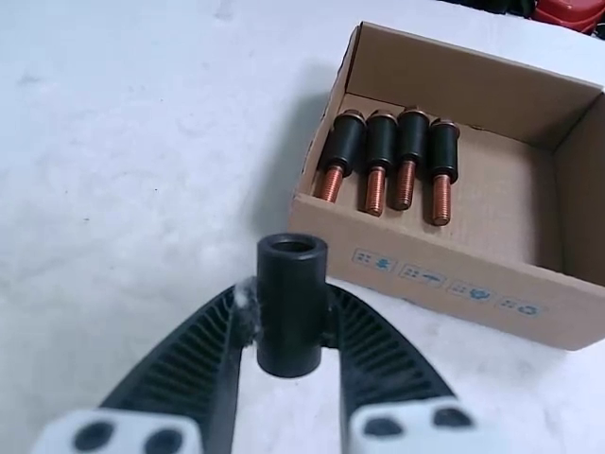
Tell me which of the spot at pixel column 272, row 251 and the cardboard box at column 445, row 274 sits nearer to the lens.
The spot at pixel column 272, row 251.
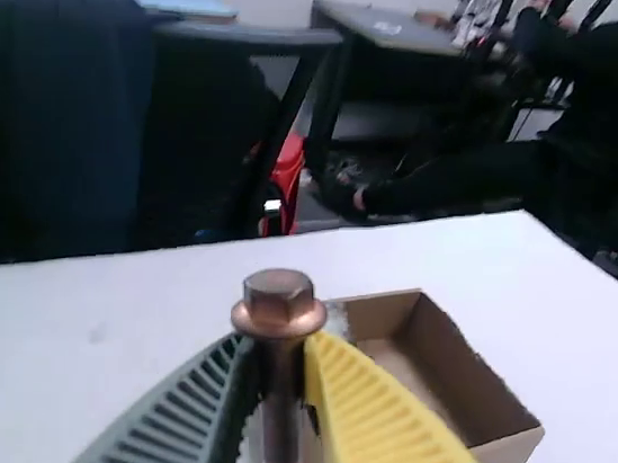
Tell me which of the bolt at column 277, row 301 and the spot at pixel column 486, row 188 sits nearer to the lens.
The bolt at column 277, row 301.
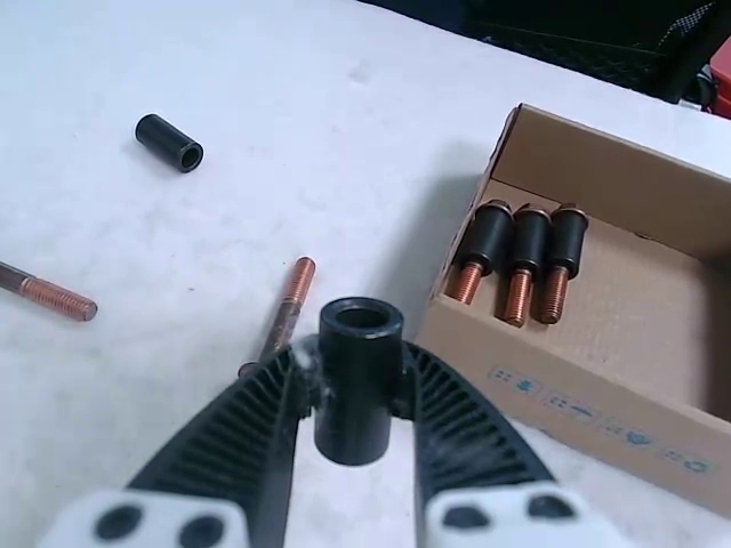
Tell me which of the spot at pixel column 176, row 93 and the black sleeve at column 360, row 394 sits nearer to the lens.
The black sleeve at column 360, row 394.
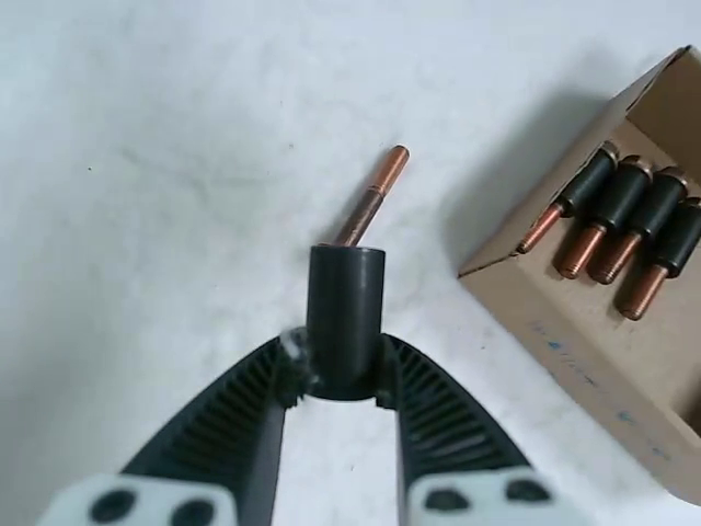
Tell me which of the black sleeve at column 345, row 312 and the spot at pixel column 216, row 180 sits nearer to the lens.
The black sleeve at column 345, row 312.
